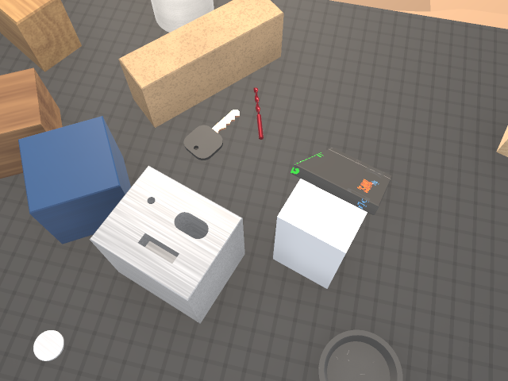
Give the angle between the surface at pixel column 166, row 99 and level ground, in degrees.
90
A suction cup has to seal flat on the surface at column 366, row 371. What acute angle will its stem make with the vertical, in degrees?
0
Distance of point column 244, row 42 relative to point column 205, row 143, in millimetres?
86
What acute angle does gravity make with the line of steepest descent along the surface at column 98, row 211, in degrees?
0
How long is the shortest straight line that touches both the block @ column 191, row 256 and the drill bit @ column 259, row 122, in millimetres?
89
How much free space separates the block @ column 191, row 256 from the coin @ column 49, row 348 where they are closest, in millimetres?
55
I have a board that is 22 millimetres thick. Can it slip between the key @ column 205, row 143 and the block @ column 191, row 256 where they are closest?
Yes
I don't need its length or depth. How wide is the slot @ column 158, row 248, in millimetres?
7
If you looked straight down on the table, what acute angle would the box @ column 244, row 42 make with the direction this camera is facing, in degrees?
55
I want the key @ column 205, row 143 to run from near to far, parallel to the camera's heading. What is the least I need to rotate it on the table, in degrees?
43
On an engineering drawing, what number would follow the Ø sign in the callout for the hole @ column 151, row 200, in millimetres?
5
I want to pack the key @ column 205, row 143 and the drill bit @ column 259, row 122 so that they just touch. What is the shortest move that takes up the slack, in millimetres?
14
